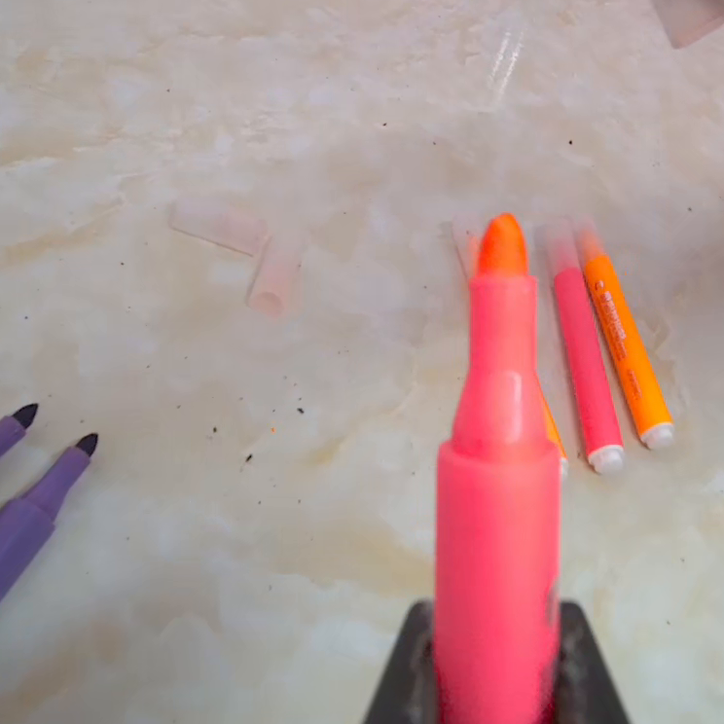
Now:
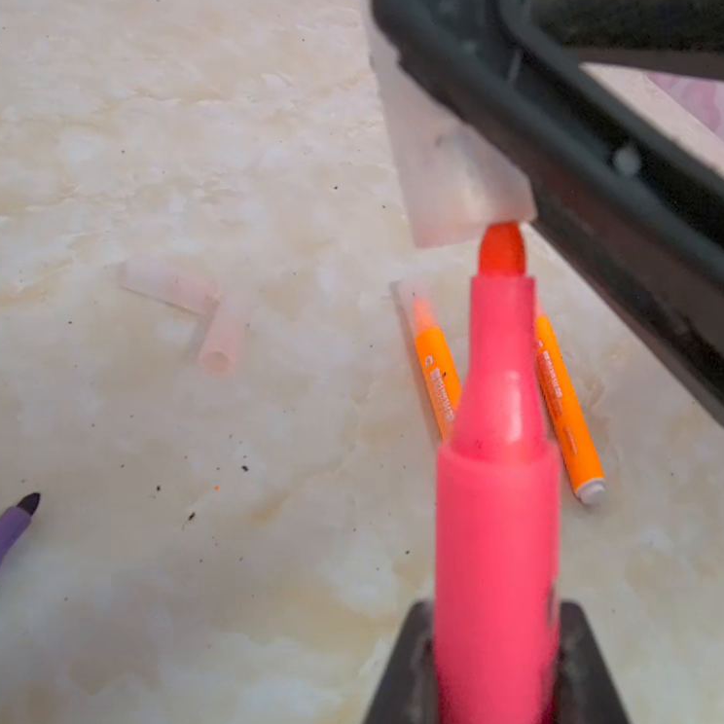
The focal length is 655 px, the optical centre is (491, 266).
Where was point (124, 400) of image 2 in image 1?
[178, 341]
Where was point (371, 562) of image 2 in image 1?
[430, 506]
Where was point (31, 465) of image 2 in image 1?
[89, 405]
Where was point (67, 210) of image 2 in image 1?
[115, 150]
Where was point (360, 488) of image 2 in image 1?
[418, 430]
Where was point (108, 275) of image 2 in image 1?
[158, 216]
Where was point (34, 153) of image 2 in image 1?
[81, 93]
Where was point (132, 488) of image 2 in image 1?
[189, 428]
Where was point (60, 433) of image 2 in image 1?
[117, 374]
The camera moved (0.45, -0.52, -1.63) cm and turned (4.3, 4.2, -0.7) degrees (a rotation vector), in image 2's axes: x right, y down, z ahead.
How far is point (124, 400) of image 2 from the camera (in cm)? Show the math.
In image 1: (178, 341)
Lens distortion: small, but non-square pixels can throw off triangulation
Depth by eye ≈ 25.0 cm
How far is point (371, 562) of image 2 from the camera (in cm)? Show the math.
In image 1: (430, 506)
Lens distortion: small, but non-square pixels can throw off triangulation
Depth by eye ≈ 24.3 cm
